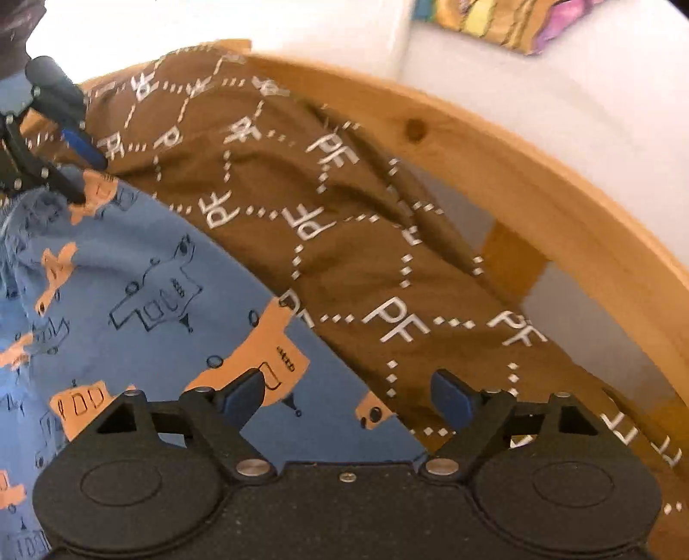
In the comparison between the surface at column 134, row 385 and the surface at column 353, row 499, the closer to the camera is the surface at column 353, row 499.
Of the pair the surface at column 550, row 93 and the surface at column 459, row 91, the one farther out is the surface at column 459, row 91.
Judging by eye, the surface at column 153, row 132 is 24.8 cm from the camera.
From the surface at column 134, row 385 to the surface at column 550, row 93 it is 36.0 cm.
In the real scene, the surface at column 459, row 91 and the surface at column 153, row 132 are separated by 29.3 cm, point to point.
The estimated depth of the surface at column 423, row 139 from the camera is 20.9 cm.
